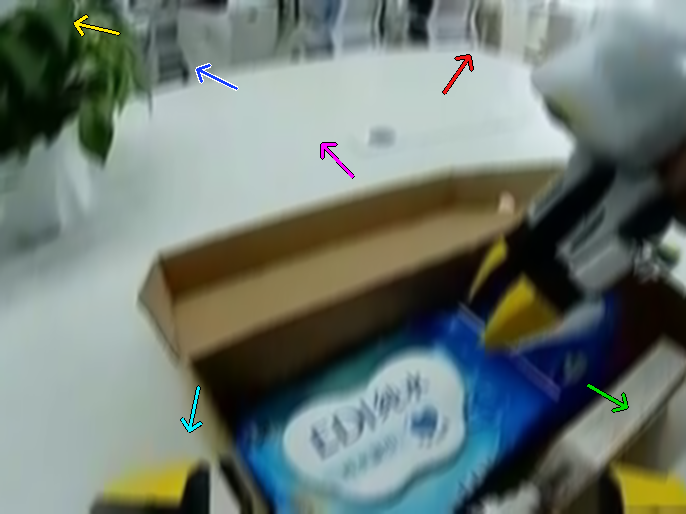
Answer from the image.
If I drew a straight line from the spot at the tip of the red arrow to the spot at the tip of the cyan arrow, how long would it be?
45.9 in
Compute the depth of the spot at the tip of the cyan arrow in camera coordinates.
10.8 in
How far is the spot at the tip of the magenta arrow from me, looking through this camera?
24.5 in
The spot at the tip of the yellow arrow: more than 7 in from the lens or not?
yes
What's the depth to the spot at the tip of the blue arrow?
101.5 in
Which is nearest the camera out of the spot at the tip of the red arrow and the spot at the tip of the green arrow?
the spot at the tip of the green arrow
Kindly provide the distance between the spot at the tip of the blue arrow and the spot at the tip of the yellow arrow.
98.5 in
